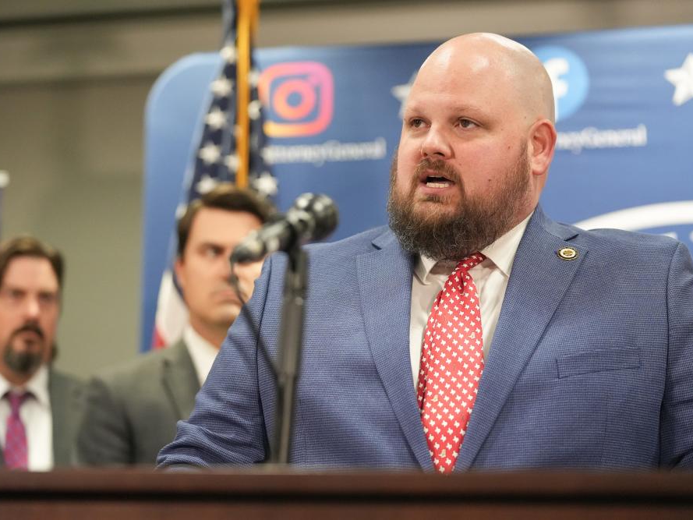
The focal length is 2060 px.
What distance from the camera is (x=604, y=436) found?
13.6ft

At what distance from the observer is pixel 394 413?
4246 millimetres

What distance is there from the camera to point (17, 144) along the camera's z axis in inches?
552

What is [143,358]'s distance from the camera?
7.99 meters

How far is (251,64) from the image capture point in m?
9.15

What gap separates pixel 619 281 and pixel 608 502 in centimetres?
214

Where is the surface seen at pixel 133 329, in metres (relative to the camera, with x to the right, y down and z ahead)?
(-1.40, 0.46, 13.56)

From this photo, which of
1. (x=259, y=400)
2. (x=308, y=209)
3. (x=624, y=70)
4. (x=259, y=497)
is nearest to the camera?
(x=259, y=497)

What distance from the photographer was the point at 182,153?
9.26 metres

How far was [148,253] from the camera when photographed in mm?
9153

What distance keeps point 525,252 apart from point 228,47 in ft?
15.5

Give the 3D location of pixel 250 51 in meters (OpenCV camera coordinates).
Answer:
(-0.43, -0.92, 9.15)

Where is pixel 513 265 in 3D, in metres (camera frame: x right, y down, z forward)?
(0.37, 0.01, 4.63)

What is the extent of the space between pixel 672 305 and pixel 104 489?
217 cm

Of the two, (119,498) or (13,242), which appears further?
(13,242)

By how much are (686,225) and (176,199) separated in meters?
2.38

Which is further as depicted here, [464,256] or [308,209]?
[464,256]

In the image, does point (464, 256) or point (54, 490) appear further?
point (464, 256)

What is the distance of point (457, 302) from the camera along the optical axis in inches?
180

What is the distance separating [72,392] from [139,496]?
740 cm

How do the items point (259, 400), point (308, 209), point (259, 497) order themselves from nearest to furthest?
point (259, 497)
point (308, 209)
point (259, 400)

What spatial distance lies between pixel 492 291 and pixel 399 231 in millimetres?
271

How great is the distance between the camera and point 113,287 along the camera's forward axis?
44.6 ft
